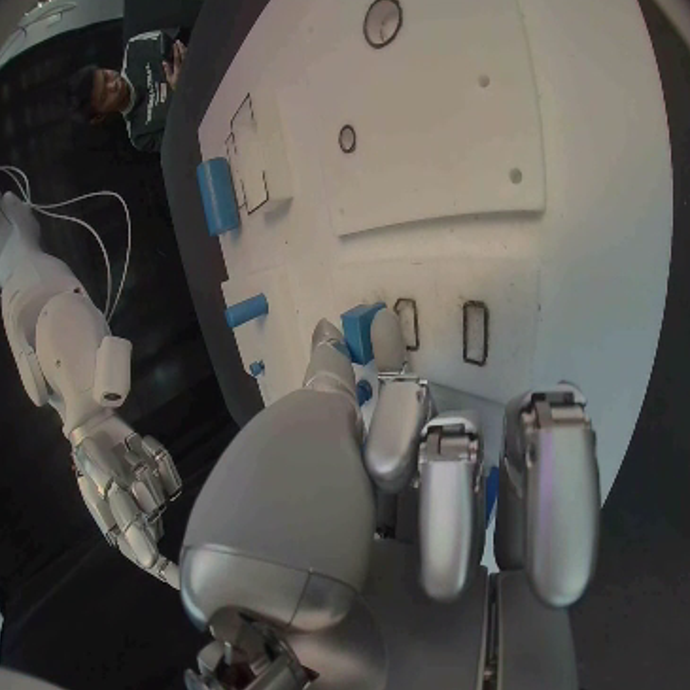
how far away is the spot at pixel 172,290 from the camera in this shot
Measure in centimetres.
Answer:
88.1 centimetres
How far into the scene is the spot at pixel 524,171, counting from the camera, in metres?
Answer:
0.075 metres
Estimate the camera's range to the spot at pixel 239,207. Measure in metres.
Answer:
0.230 metres
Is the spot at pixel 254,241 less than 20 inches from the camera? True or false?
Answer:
true
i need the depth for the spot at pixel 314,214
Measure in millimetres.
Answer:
168 millimetres
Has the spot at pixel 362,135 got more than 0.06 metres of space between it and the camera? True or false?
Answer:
true
